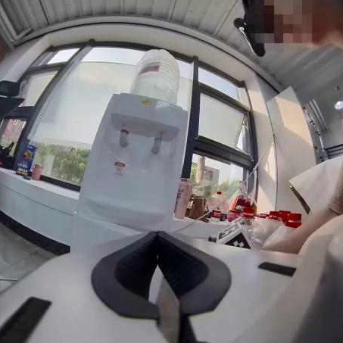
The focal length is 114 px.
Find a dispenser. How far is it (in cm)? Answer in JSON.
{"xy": [134, 159], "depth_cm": 37.2}
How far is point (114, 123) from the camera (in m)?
0.349
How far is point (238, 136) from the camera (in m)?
1.250
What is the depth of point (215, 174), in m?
1.177
